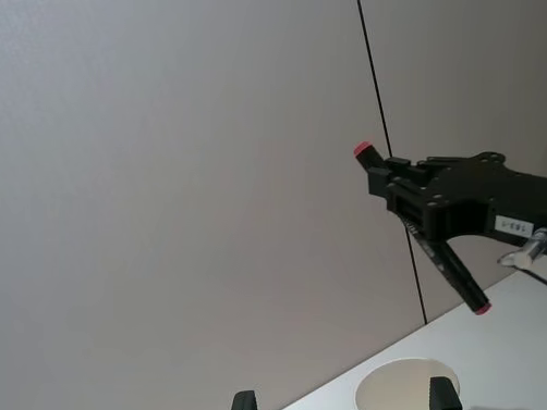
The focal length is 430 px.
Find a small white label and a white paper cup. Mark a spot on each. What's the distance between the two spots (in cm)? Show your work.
Small white label: at (510, 225), depth ≈ 23.0 cm
White paper cup: at (391, 397), depth ≈ 38.4 cm
Offset in the image plane ≈ 14.9 cm
Depth offset = 38.4 - 23.0 = 15.4 cm
Straight-line distance = √(offset in the image plane² + depth offset²) = √(14.9² + 15.4²) = 21.4 cm
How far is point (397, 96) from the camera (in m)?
0.54
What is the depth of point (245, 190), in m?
0.47
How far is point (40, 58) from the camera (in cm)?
36.3
